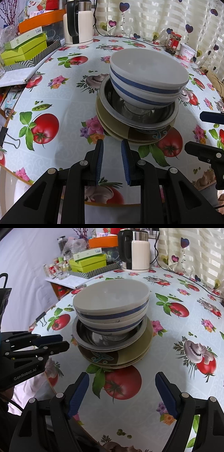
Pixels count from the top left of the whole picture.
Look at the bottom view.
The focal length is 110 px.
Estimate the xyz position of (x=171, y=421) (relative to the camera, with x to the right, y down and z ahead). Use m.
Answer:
(0.094, 0.132, 0.113)

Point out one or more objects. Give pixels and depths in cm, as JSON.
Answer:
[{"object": "steel dish", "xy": [80, 338], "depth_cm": 16.0}]

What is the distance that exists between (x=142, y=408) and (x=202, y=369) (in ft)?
0.476

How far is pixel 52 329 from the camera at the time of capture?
281 millimetres

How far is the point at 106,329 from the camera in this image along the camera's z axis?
128mm

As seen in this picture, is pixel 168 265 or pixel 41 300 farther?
pixel 41 300

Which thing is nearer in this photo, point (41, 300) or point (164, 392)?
point (164, 392)

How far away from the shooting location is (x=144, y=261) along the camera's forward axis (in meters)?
0.391

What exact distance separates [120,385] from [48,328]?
26.7 cm

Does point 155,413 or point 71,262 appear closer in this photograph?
point 155,413

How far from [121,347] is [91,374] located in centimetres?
8.9

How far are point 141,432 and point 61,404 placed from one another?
0.138m

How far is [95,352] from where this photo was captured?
6.80 inches

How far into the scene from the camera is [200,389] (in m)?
0.130

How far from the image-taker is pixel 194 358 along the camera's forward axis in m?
0.167

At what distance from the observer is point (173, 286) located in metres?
0.339

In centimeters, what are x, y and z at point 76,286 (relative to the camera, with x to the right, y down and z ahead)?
(-17.2, -25.0, 43.5)

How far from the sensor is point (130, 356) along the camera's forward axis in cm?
16.0
